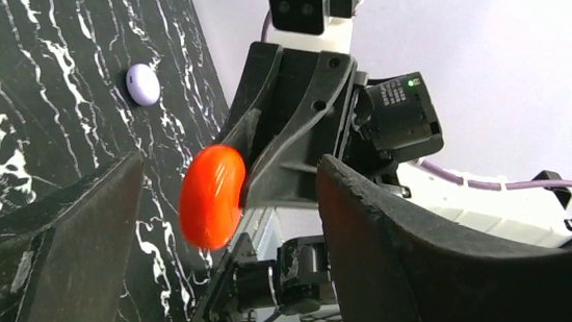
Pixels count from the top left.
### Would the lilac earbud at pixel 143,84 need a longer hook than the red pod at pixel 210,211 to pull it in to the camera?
Yes.

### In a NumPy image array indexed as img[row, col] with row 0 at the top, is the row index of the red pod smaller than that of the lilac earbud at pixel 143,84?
No.

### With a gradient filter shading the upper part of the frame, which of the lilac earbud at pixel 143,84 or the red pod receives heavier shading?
The lilac earbud.

